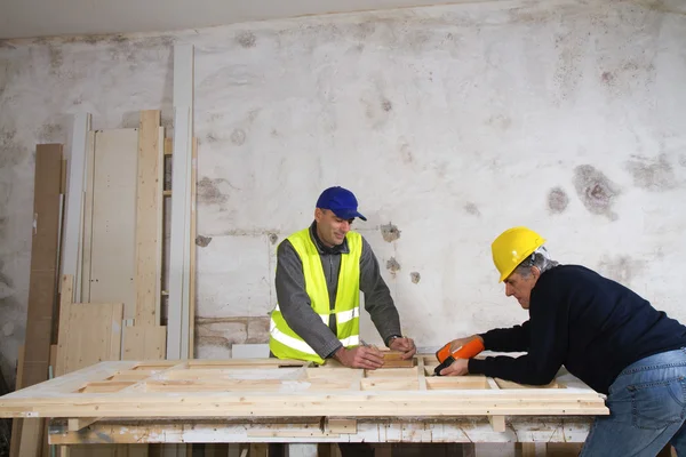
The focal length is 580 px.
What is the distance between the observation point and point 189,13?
13.8 feet

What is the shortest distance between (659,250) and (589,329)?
2.25 meters

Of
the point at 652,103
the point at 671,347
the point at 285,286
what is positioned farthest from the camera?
the point at 652,103

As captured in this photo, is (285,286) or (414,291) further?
(414,291)

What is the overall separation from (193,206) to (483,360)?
2.52 metres

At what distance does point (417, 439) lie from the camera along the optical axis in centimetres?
222

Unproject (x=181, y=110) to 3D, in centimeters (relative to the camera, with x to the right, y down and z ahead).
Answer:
(-120, -88, 430)

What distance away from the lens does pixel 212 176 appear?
14.1 ft

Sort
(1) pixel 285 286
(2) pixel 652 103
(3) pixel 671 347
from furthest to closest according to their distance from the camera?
1. (2) pixel 652 103
2. (1) pixel 285 286
3. (3) pixel 671 347

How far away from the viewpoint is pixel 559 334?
2172mm

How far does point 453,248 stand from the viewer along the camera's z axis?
162 inches

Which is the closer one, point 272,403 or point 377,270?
point 272,403

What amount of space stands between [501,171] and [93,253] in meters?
3.01

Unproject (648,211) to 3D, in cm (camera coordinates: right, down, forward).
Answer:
(211, -11, 401)

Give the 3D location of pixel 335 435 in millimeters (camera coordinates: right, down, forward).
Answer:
(-29, 798, 2236)

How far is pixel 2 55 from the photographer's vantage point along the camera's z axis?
463 centimetres

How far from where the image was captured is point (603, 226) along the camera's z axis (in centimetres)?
403

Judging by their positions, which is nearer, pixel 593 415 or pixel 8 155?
pixel 593 415

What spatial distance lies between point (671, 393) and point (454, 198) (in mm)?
2295

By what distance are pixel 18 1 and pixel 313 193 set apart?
2.42 meters

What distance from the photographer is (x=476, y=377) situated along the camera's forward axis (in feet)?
8.12

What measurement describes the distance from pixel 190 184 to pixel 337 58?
142 centimetres

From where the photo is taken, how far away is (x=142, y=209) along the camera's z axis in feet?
13.8
